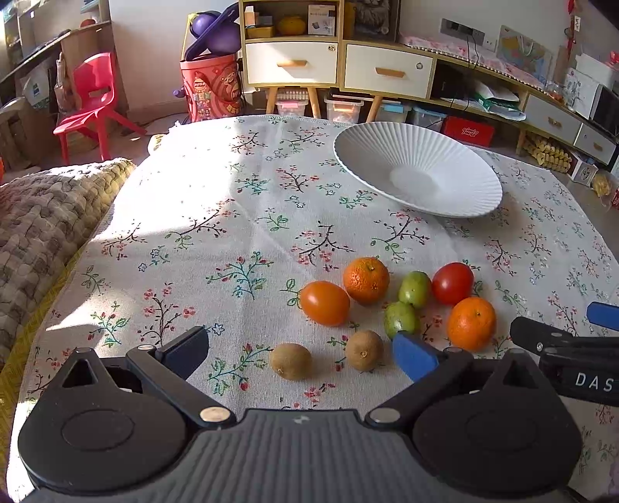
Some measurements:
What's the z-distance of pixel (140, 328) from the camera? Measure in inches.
About 7.7 in from the camera.
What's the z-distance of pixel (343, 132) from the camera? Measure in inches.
About 12.9 in from the camera.
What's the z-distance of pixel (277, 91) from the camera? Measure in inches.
About 41.4 in from the camera.
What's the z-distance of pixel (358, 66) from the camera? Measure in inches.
About 35.8 in from the camera.
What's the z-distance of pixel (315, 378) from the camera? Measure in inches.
About 7.1 in from the camera.
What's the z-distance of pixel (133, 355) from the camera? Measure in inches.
About 3.3 in from the camera.
